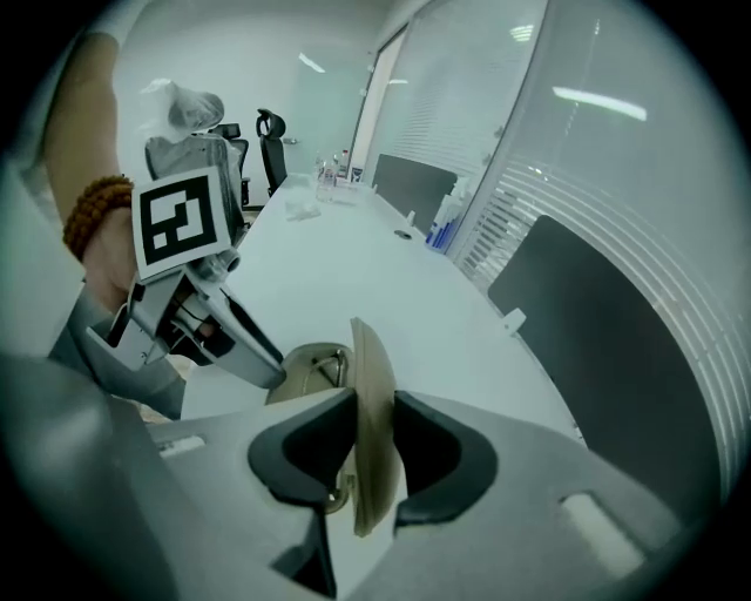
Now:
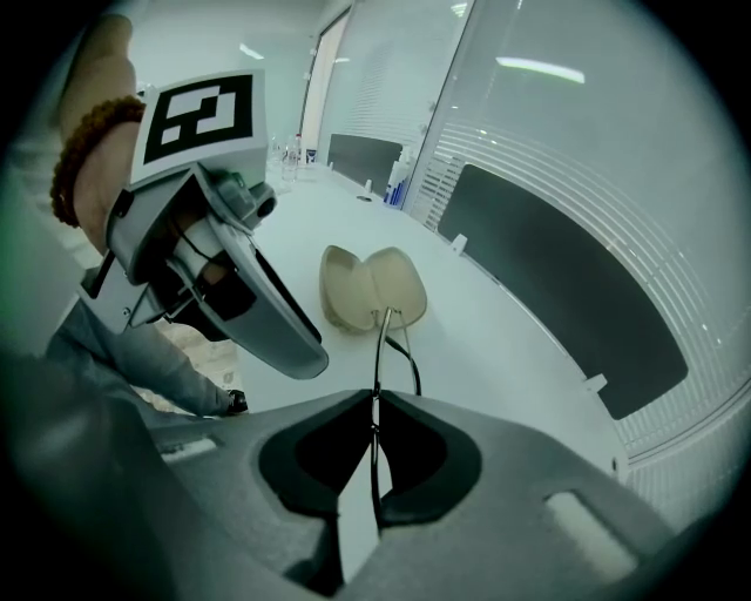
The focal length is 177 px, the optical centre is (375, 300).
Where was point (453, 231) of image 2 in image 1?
[507, 299]
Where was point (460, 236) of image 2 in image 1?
[517, 311]
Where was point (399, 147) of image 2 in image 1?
[454, 177]
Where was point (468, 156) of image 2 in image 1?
[543, 202]
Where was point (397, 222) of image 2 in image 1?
[436, 272]
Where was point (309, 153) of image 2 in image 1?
[354, 171]
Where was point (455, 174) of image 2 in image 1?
[523, 223]
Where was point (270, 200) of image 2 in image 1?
moved
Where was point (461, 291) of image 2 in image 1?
[504, 408]
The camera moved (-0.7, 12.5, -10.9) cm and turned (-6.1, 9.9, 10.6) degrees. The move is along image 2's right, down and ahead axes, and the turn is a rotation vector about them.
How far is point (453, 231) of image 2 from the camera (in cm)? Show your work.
In image 1: (507, 299)
Lens distortion: too large to triangulate
Estimated depth ≈ 50.5 cm
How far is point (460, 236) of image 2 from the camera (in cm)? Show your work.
In image 1: (517, 311)
Lens distortion: too large to triangulate
Estimated depth ≈ 48.8 cm
